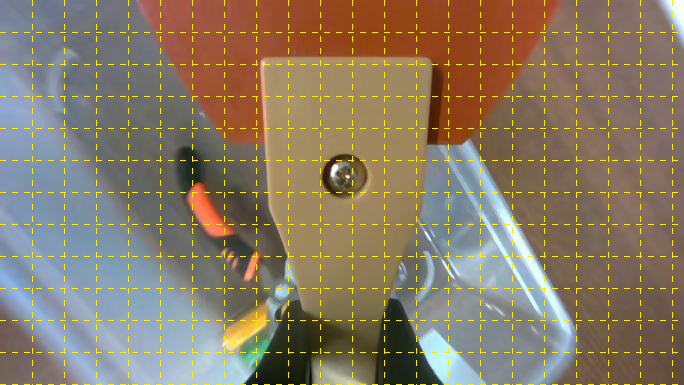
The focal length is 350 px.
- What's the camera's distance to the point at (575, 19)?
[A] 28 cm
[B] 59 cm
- A
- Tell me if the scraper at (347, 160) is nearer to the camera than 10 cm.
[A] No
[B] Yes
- B
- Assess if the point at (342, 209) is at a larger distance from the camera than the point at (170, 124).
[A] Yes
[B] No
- B
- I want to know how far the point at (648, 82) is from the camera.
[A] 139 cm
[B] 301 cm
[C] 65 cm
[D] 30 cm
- D
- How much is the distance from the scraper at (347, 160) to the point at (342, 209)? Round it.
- 1 cm
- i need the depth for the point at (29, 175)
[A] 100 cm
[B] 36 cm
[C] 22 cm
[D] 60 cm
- C
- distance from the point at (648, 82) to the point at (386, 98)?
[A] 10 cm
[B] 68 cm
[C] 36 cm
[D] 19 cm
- C
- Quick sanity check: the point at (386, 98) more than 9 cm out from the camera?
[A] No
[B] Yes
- A
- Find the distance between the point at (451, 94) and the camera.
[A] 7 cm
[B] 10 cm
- A
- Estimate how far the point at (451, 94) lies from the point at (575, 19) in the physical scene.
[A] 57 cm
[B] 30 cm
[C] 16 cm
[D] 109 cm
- B
